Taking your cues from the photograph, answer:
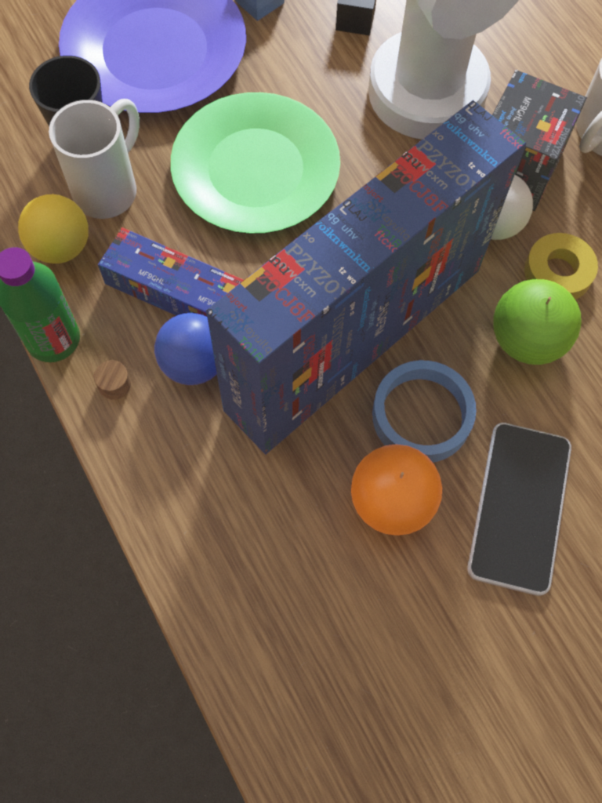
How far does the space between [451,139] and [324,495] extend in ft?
1.08

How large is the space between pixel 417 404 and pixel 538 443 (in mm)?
117

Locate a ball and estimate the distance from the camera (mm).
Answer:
[53,228], 878 mm

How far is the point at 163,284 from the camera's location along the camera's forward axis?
0.88m

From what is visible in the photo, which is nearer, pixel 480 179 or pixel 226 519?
pixel 480 179

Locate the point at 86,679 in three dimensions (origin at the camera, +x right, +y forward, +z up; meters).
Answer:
(-0.329, 1.422, -0.426)

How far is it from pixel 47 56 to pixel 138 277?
1.081 feet

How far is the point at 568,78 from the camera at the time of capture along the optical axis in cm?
103.1

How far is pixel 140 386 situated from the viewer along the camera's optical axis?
88.4 centimetres

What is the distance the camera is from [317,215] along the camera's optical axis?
0.96 m

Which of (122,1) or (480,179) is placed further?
(122,1)

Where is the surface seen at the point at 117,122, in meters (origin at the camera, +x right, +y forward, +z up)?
(-0.174, 0.876, 0.263)

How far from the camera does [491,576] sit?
2.662 ft

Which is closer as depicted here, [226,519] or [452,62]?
[226,519]

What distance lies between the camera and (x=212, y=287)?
0.88 meters

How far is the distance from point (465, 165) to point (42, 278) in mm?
367

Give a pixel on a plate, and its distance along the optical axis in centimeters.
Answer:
(156, 48), 103.4 centimeters

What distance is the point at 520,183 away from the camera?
90.4 centimetres

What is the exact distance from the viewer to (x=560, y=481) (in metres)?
0.84
